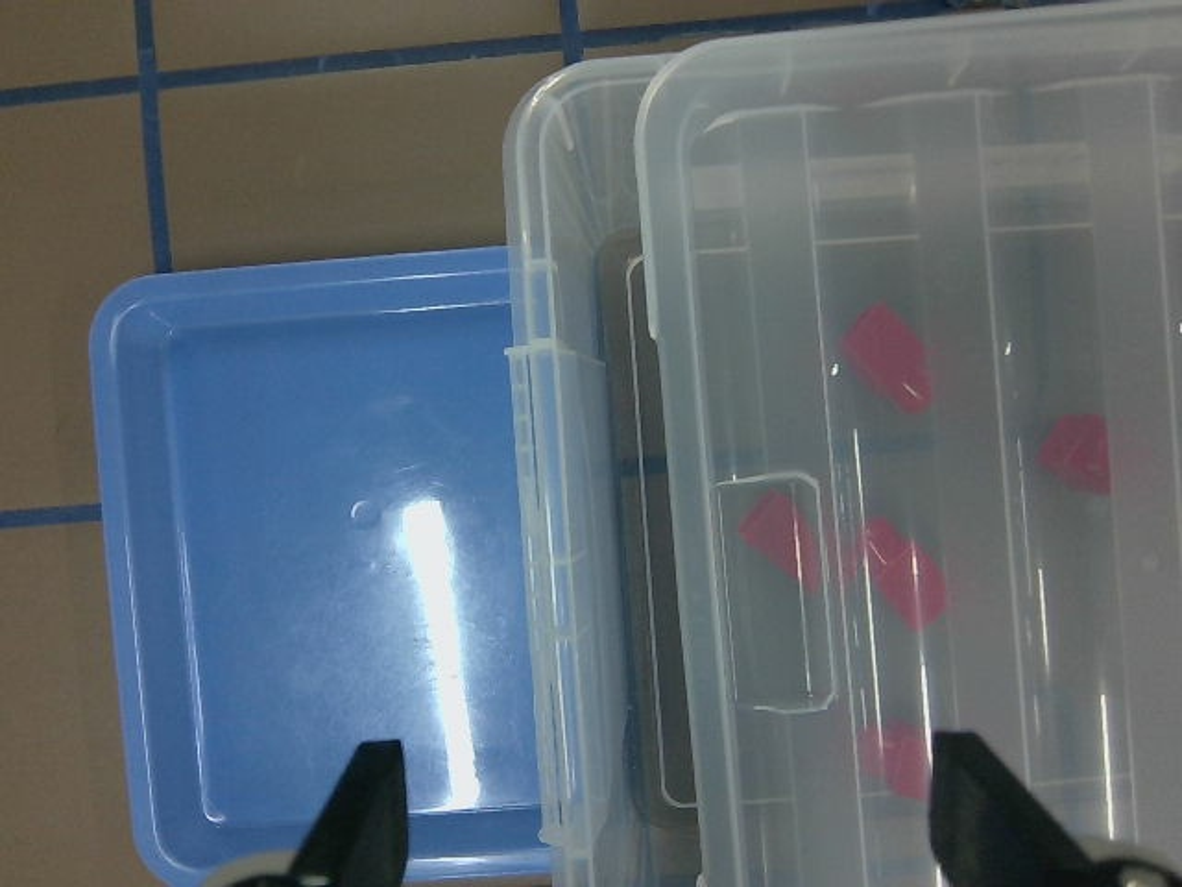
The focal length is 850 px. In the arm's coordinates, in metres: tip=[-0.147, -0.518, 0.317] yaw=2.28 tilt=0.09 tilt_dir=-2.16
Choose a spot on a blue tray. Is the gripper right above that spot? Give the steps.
Blue tray: at (305, 420)
Going straight down, the gripper lands at: (632, 537)
Error right in the image: about -0.183 m
Error up in the image: about 0.066 m
Image right, in the arm's axes = (cos(yaw), sin(yaw)) = (cos(2.28), sin(2.28)) = (-0.651, 0.759)
Image up, in the arm's axes = (-sin(yaw), cos(yaw)) = (-0.759, -0.651)
Move = error right * image right + error up * image up = -0.183 * (-0.651, 0.759) + 0.066 * (-0.759, -0.651) = (0.069, -0.182) m
Goal = tip + move = (-0.147, -0.518) + (0.069, -0.182) = (-0.078, -0.700) m
Distance to move = sqrt(0.069^2 + (-0.182)^2) = 0.195 m
Lined up (within 0.02 m)? 0.195 >= 0.02, so no
